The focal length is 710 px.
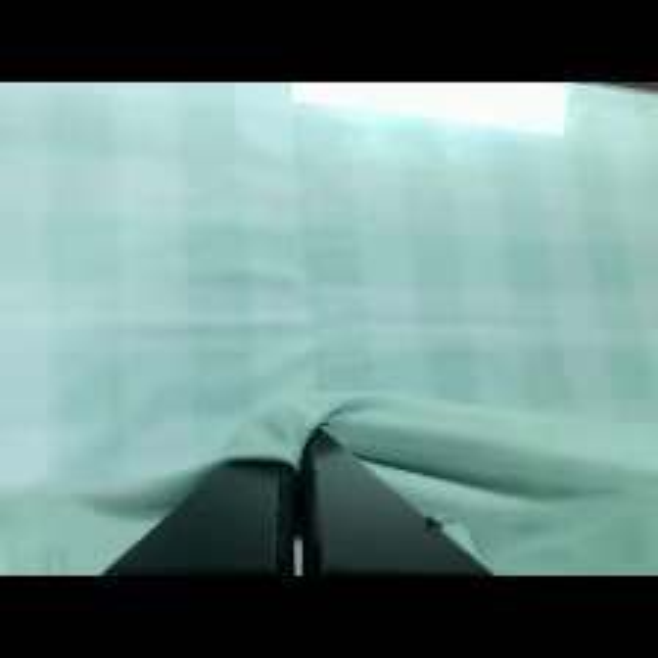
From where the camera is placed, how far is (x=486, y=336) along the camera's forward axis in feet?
1.587

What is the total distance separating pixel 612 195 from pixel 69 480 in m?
0.451

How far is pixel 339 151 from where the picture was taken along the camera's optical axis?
473 millimetres

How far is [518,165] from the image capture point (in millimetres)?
527

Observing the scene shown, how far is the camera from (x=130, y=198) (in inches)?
16.29

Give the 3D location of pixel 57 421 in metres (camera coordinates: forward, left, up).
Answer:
(0.372, 0.131, -0.043)

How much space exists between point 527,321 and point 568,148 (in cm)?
15.3

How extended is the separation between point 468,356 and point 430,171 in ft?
0.438

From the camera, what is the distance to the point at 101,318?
392mm

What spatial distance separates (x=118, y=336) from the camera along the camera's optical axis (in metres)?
0.394

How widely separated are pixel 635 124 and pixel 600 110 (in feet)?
0.120

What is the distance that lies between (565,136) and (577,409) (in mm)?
215

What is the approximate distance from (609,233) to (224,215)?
0.306m

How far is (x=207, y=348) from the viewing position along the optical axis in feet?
1.349

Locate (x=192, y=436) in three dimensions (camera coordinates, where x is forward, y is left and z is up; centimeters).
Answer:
(39.6, 6.4, -5.4)

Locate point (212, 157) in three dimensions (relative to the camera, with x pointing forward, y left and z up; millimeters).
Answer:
(439, 58, 114)

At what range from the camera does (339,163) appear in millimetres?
471

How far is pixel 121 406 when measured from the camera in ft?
1.266

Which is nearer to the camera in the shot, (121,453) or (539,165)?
(121,453)
